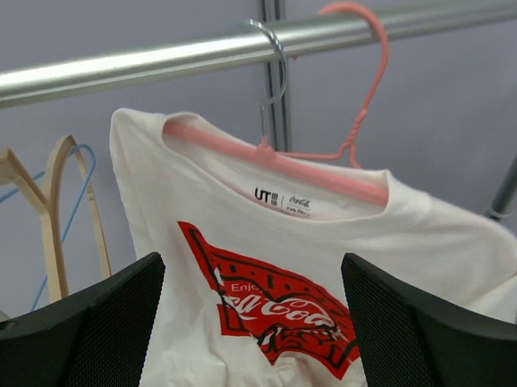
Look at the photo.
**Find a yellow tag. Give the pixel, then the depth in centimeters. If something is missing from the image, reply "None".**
None

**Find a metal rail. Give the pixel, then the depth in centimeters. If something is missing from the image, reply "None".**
column 149, row 64, 18.2 centimetres

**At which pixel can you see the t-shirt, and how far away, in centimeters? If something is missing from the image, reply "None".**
column 283, row 259, 33.0 centimetres

